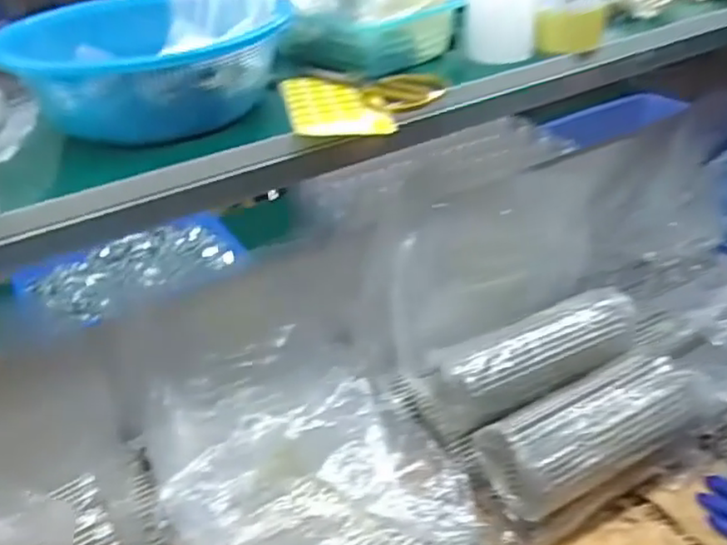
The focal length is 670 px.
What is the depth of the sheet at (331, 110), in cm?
68.5
